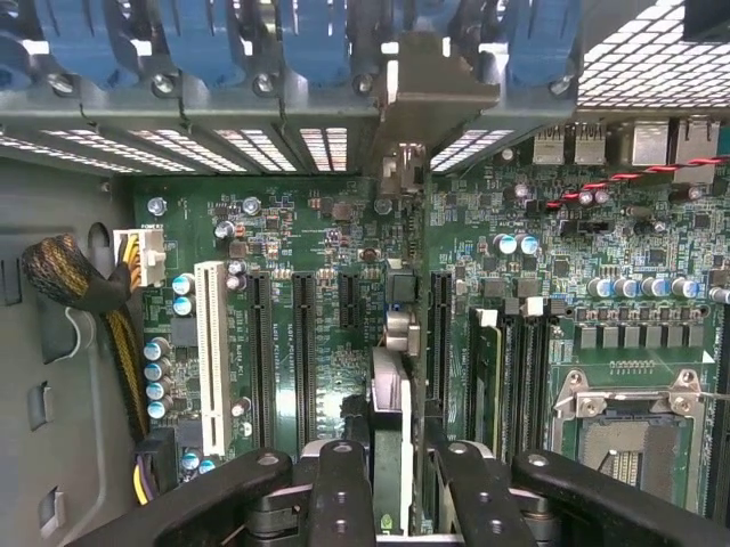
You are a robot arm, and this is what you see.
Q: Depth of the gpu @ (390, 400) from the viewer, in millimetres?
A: 130
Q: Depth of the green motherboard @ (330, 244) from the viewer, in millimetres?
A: 204
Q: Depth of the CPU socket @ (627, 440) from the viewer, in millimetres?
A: 217
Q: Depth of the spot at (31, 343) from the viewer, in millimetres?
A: 144
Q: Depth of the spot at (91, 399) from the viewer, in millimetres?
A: 177
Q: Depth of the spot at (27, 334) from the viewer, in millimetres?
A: 142
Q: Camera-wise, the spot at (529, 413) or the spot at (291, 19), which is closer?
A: spot at (291, 19)
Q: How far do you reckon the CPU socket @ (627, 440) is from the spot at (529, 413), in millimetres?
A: 52
